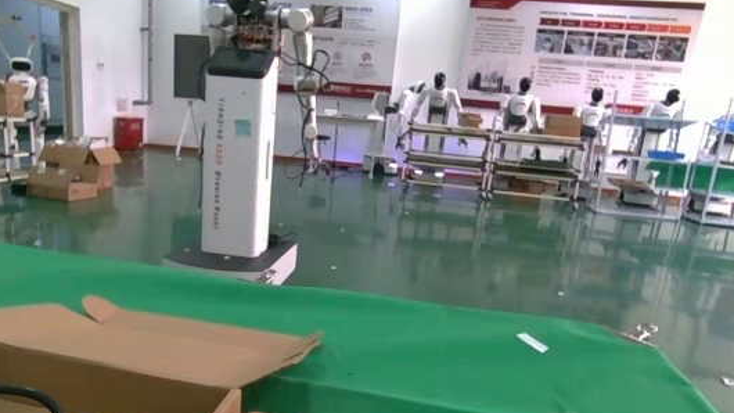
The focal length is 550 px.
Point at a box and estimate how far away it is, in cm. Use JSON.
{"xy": [557, 125], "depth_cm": 588.8}
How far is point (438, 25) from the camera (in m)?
6.255
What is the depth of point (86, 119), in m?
6.119
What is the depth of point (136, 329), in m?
0.633
